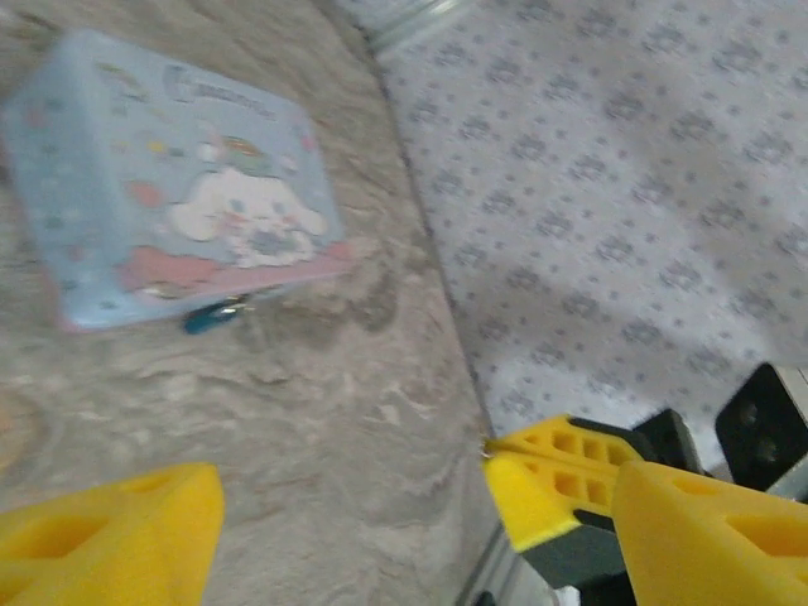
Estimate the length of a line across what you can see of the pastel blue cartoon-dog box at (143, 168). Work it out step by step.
Real size ~ 18.4 cm
Opposite edges: (19, 200), (311, 126)
Apparent size = sqrt((311 - 19)**2 + (200 - 126)**2) = 301 px
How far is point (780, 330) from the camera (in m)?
0.597
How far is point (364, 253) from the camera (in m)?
0.538
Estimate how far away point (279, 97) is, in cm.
33.8
